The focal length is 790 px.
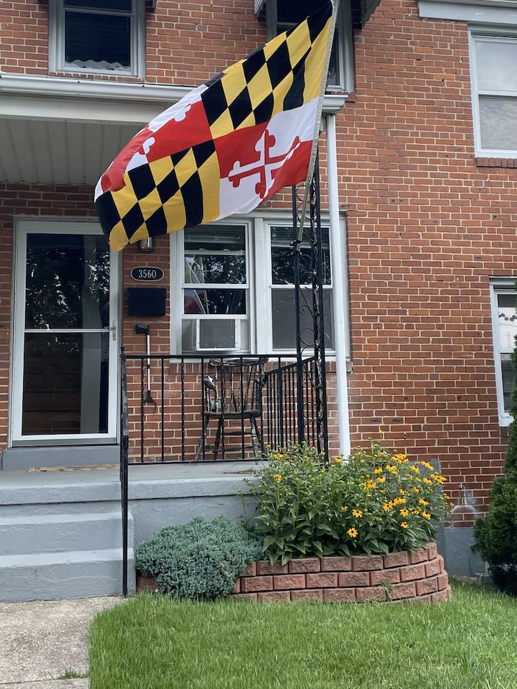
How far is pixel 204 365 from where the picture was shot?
287 inches

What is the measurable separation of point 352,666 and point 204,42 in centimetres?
603

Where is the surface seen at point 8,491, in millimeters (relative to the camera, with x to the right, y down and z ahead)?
(-1620, 948, 5194)

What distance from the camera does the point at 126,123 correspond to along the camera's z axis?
5.88m

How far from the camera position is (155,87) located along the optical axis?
5776 millimetres

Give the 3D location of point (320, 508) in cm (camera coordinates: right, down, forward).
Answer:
(39, 102, 498)

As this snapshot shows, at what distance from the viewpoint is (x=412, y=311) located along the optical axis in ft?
25.1

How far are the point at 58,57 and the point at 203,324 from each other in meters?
2.87

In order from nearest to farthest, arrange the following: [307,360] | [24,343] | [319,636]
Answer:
[319,636] < [307,360] < [24,343]

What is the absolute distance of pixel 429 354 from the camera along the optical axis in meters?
7.66

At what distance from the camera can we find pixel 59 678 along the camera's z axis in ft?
11.3

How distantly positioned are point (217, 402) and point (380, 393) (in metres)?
1.56

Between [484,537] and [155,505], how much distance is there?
2.61 m

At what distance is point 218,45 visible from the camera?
301 inches

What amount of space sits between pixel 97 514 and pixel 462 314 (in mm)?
4213

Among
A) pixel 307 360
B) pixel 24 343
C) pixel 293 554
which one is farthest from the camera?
pixel 24 343

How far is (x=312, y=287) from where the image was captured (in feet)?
22.5

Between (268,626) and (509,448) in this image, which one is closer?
(268,626)

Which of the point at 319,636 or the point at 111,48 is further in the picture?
the point at 111,48

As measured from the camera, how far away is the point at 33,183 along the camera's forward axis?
732cm

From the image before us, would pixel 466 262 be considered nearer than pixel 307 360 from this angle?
No

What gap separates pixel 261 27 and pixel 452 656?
20.2 feet

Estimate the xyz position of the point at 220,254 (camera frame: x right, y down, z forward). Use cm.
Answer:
(-37, -88, 766)
